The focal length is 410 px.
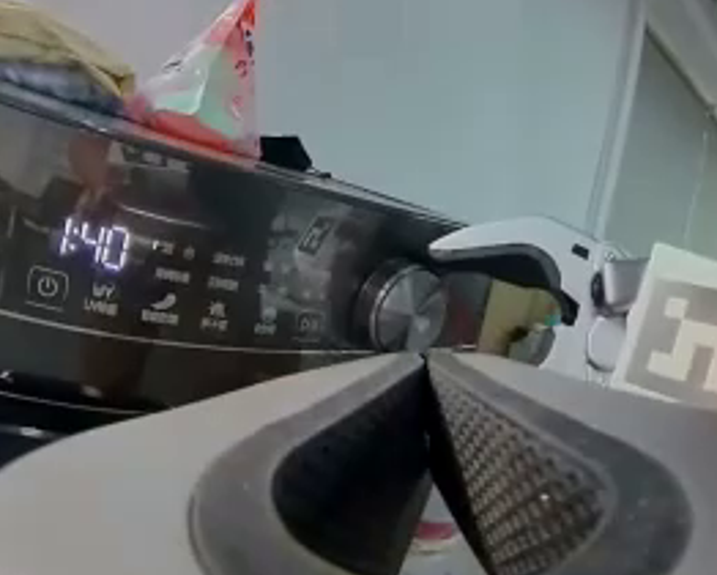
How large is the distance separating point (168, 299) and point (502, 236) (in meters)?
0.19

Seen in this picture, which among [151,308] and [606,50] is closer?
[151,308]

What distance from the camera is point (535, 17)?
1.14m

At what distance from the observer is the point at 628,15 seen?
4.504 feet

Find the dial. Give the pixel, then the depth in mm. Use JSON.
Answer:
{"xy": [398, 310], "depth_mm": 262}

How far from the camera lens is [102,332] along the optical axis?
0.644ft

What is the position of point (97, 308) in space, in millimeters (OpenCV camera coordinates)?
(-125, 15, 192)

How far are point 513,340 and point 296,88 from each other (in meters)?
1.15

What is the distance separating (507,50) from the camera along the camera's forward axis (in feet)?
3.72

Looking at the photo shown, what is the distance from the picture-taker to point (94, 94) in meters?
0.34

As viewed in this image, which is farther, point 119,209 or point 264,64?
point 264,64

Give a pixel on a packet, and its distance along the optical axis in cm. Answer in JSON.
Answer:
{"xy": [223, 75], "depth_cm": 38.2}

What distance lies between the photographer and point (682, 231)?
8.175 ft

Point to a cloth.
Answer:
(6, 34)

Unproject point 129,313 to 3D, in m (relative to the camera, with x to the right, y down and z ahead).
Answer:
(-0.112, 0.017, 0.200)

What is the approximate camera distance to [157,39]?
0.74 metres

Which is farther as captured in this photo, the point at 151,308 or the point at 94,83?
the point at 94,83

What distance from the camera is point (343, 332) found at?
10.35 inches

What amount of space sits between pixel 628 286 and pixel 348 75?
950mm

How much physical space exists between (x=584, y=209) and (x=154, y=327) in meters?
1.78

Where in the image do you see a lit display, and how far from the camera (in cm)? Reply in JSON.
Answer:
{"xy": [94, 239], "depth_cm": 18.2}
